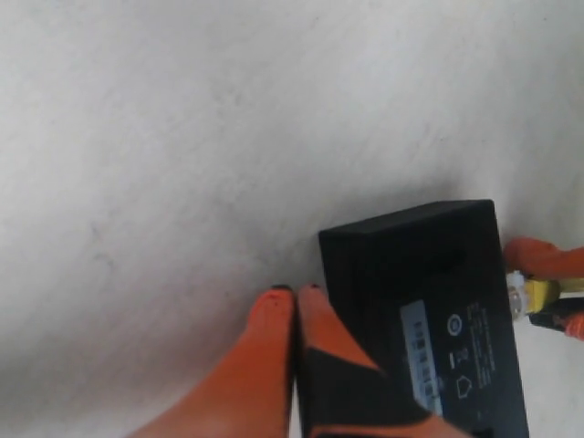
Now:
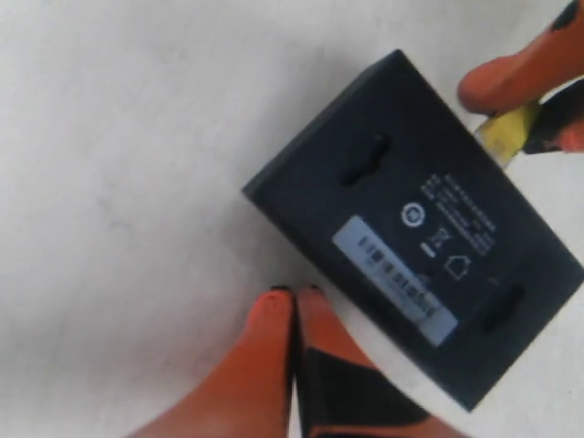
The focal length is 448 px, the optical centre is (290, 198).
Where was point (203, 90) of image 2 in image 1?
[230, 149]
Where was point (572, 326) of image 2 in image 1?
out of view
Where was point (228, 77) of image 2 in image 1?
[259, 143]
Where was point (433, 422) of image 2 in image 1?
on the gripper
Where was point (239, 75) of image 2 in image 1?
[270, 145]
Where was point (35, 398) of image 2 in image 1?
out of view
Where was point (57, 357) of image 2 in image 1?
out of view
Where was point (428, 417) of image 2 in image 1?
on the gripper
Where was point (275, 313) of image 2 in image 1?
on the gripper
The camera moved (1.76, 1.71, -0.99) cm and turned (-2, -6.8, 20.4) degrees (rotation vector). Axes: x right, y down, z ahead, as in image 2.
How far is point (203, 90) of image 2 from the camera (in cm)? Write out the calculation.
Same point in image 1: (230, 149)
Lens distortion: small
Corrected for the turn = (230, 149) rotated by (2, 6.8, -20.4) degrees = (266, 149)
Parallax in x = 266 - 203 = 63 px
Pixels from centre = 266 - 290 = -24 px
Depth = (focal length * move right - pixels from centre * move ahead) / parallax = (448 * 1.76 - (-24) * (-0.99)) / 63 = (788.48 - 23.76) / 63 = 764.72 / 63 = 12.1 cm
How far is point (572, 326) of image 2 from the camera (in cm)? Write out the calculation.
Same point in image 1: out of view, so can't triangulate
Estimated depth: about 15.9 cm
